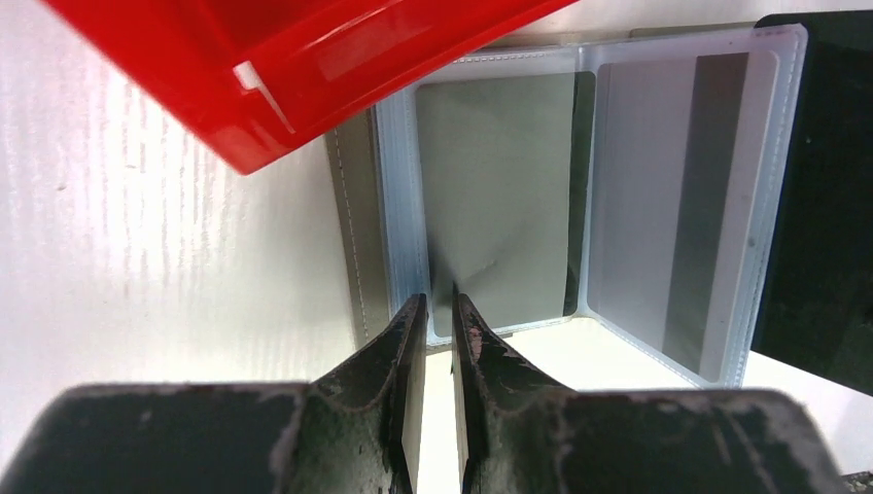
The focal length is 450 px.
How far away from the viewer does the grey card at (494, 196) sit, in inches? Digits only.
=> 5.5
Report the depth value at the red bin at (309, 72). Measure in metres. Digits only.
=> 0.086
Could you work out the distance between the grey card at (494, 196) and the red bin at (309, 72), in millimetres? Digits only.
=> 70
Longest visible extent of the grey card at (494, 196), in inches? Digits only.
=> 3.3
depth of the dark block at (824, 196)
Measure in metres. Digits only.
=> 0.104
